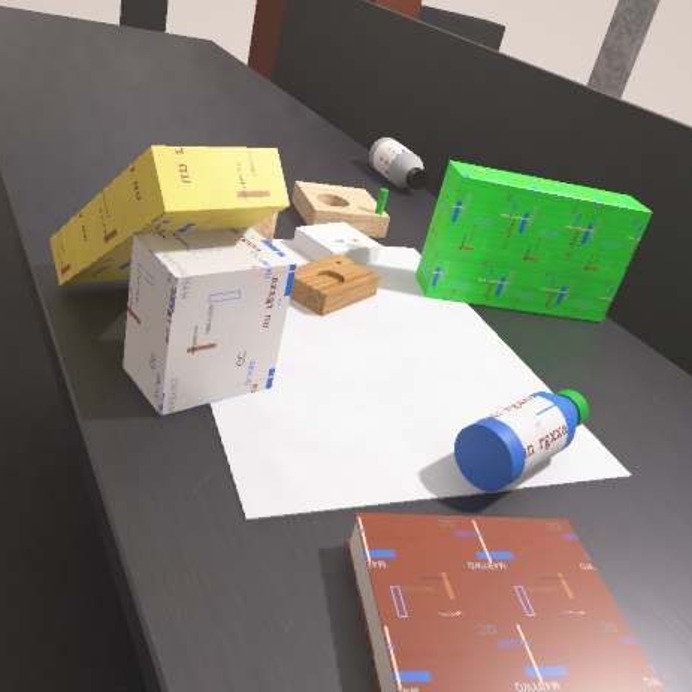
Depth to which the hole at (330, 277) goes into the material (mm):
6
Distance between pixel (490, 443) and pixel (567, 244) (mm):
327
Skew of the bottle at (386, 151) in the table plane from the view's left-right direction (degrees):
66
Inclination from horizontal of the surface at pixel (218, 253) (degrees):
0
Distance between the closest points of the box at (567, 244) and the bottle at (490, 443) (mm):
196
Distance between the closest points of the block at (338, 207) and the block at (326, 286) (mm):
109
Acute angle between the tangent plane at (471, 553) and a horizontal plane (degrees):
0
